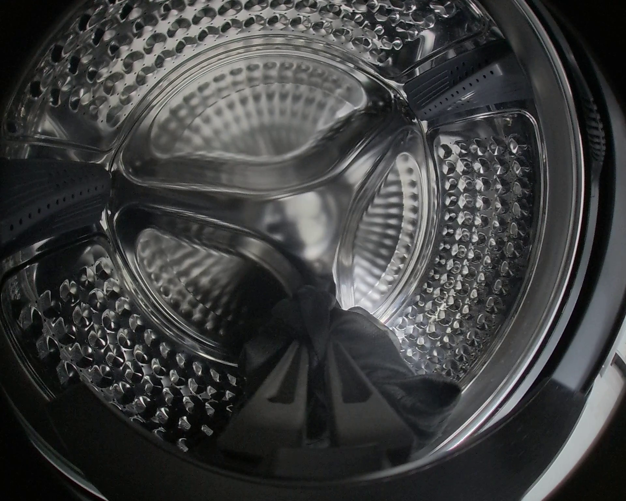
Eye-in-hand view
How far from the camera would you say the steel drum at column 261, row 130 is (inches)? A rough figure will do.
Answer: 7 inches
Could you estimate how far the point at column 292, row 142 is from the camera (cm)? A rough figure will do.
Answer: 17 centimetres
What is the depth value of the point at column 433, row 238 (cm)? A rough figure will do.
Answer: 25 centimetres
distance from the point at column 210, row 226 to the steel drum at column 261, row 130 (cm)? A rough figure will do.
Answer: 13 centimetres
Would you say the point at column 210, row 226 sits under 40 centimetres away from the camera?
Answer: Yes
